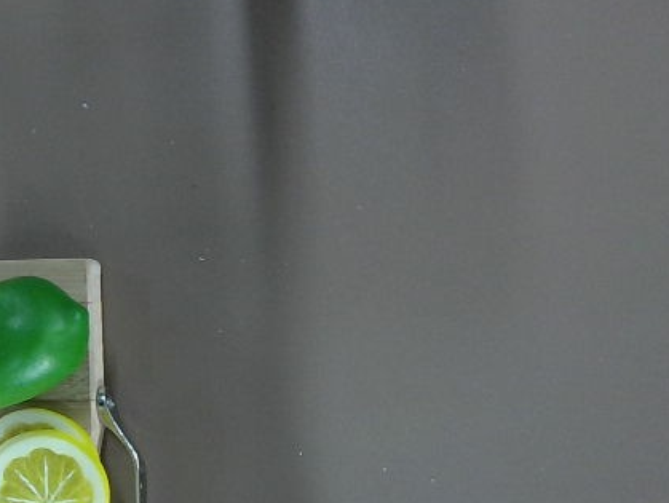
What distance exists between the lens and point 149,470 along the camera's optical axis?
1.115 ft

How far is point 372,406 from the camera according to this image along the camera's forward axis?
0.34 metres

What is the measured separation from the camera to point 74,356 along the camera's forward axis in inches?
11.79

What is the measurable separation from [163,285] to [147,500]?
0.10 meters

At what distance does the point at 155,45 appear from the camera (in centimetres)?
35.0

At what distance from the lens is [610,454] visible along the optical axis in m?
0.34

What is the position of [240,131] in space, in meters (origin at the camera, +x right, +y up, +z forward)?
(-0.044, 0.056, 0.347)

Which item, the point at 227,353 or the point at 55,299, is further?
the point at 227,353

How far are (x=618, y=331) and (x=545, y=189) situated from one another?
0.07 metres

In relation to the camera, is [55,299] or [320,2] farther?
[320,2]

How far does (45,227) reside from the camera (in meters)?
0.35

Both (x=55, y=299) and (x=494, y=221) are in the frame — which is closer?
(x=55, y=299)

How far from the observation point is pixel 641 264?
0.34 metres

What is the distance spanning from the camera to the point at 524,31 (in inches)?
13.64

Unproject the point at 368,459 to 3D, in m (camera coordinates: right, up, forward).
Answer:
(0.016, -0.096, 0.338)

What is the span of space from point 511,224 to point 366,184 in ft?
0.22

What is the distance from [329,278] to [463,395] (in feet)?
0.27

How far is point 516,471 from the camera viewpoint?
1.105 ft

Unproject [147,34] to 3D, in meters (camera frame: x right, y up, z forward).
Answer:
(-0.088, 0.102, 0.350)

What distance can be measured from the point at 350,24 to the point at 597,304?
0.556ft

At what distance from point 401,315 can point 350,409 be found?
5.0 cm
